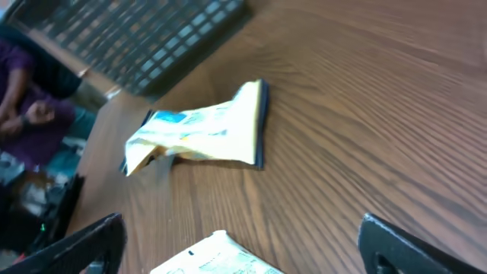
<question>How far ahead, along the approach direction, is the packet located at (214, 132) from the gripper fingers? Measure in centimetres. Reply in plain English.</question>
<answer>In the pointing direction, the distance still to close between the jaws and the packet located at (214, 132) is 18.4 cm.</answer>
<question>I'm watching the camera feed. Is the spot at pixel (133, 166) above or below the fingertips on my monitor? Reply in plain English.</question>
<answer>The spot at pixel (133, 166) appears above the fingertips in the 2D image.</answer>
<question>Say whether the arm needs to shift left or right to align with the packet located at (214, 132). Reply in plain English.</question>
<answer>The packet located at (214, 132) lies to the gripper's left.</answer>
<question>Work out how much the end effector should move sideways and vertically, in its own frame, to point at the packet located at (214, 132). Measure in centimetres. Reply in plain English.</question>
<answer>Aligning the claw with the packet located at (214, 132) in the gripper frame takes 3.2 cm left and 4.2 cm down.</answer>
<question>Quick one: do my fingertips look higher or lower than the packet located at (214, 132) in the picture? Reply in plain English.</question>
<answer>The fingertips are lower in the picture.</answer>
